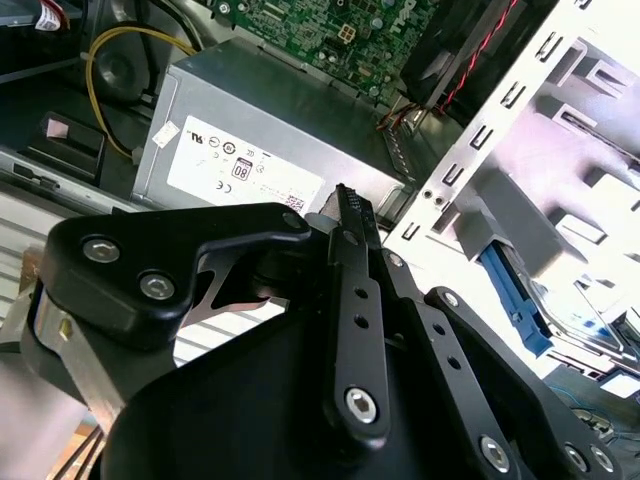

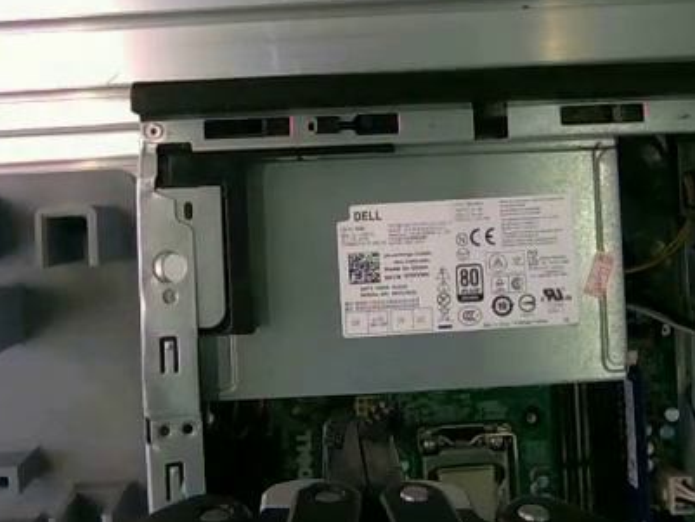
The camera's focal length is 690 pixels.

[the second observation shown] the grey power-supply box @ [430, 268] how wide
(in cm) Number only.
8
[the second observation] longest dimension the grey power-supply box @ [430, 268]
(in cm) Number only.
11
